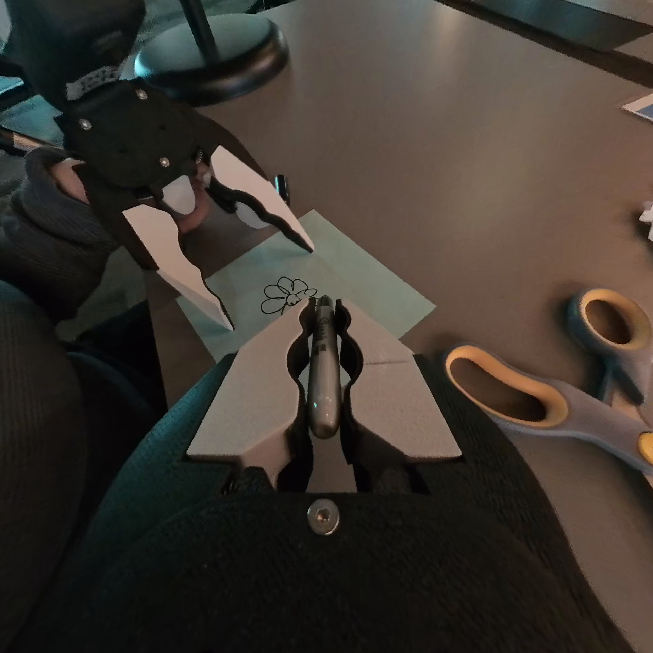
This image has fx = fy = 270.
Depth order question: does point (116, 268) come after point (334, 552) going away from the camera?
[A] No
[B] Yes
[B]
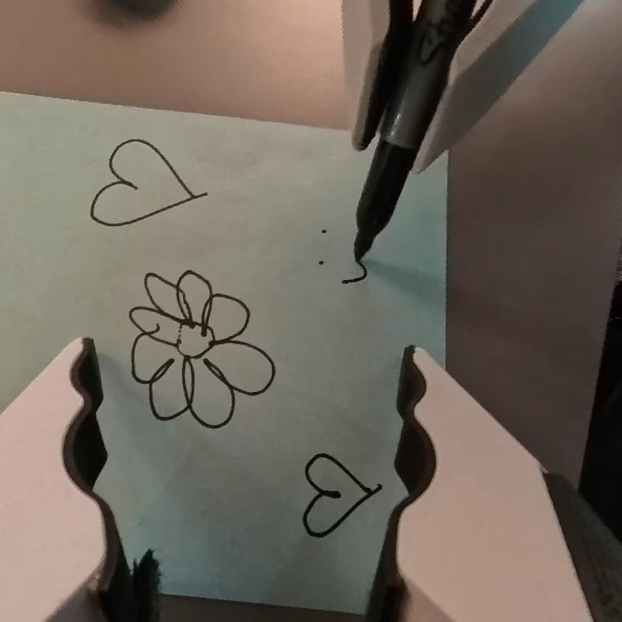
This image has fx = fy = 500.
Depth order question: does point (621, 578) come after point (5, 329) going away from the camera?
[A] Yes
[B] No
[B]
